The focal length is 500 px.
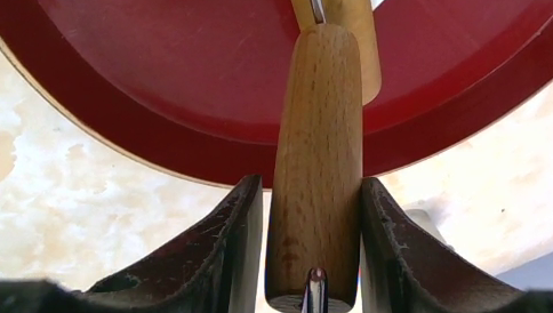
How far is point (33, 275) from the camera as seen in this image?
0.947 feet

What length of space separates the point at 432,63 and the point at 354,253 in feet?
0.66

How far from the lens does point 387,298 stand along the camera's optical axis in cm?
3.4

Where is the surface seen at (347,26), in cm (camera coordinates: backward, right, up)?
(-17.3, 2.6, 4.7)

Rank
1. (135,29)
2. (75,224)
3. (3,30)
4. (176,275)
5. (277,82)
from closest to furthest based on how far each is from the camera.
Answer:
1. (176,275)
2. (3,30)
3. (135,29)
4. (277,82)
5. (75,224)

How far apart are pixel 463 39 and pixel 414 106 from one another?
0.157 ft

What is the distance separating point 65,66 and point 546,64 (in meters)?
0.24

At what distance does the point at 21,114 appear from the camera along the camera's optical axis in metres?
0.21

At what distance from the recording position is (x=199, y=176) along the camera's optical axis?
0.757 ft

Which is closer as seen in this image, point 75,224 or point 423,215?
point 75,224

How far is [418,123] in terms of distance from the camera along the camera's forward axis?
11.14 inches

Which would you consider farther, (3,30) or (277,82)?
(277,82)

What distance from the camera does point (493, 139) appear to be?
346 millimetres

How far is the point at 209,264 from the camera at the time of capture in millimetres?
85

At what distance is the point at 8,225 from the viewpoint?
0.25 metres

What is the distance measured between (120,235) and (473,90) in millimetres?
218

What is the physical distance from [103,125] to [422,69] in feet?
0.54

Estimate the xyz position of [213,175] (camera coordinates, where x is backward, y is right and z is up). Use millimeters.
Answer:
(-237, -29, -8)

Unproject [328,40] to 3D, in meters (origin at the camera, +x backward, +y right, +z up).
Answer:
(-0.158, 0.017, 0.038)

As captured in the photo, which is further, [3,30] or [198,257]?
[3,30]

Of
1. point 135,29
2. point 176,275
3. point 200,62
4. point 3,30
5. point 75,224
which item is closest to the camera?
point 176,275

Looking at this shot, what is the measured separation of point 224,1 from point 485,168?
0.865 ft

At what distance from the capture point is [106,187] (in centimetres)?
25.6
